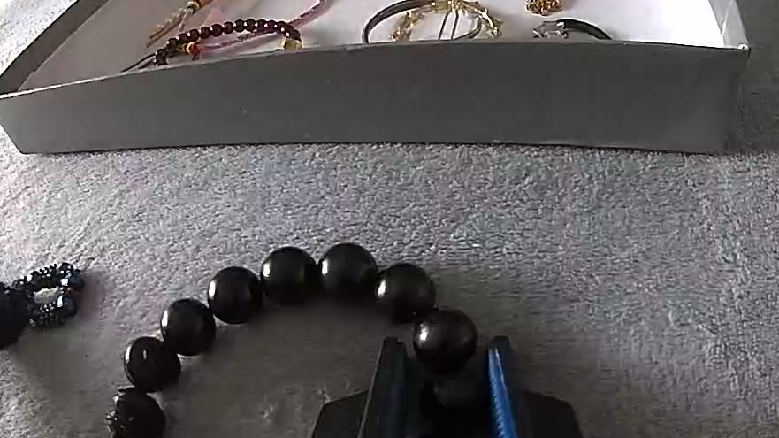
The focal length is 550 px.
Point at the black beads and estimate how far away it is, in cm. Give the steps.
Pixel: (286, 275)
Edge pixels: (262, 289), (316, 262)
Apparent size = sqrt((316 - 262)**2 + (289 - 262)**2) = 60 px
Real size ~ 1.5 cm
Distance = focal length * real size / apparent size = 550 * 1.5 / 60 = 13.8 cm
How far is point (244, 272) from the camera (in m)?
0.130
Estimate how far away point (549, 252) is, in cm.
13.3
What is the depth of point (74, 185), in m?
0.181
